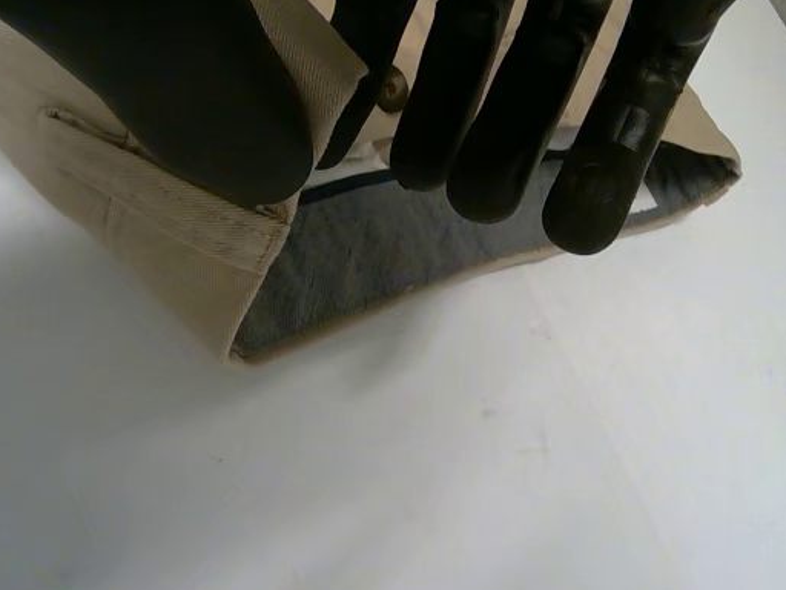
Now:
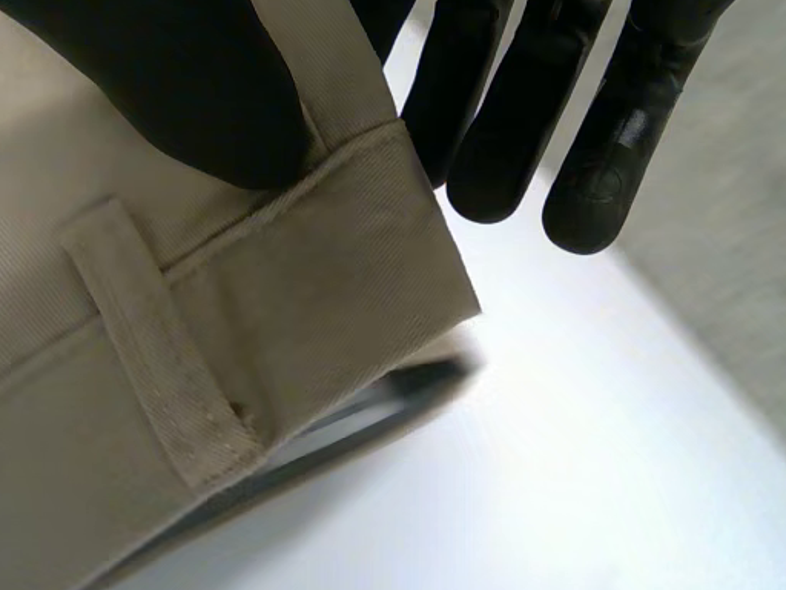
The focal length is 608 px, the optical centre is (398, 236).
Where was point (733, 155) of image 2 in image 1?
out of view
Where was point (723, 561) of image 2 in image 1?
out of view
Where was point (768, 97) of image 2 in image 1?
out of view
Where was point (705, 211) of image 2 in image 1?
out of view
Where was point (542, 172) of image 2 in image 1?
[780, 19]
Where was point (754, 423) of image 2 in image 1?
out of view
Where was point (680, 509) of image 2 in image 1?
out of view
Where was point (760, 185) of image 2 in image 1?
out of view
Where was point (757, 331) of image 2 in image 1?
out of view
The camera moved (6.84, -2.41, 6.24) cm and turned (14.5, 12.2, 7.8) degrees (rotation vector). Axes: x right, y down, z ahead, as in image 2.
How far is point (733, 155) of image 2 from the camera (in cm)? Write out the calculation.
Same point in image 1: out of view, so can't triangulate
Depth ≈ 56.1 cm
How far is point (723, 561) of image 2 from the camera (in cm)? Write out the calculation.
Same point in image 1: out of view, so can't triangulate
Depth ≈ 37.0 cm
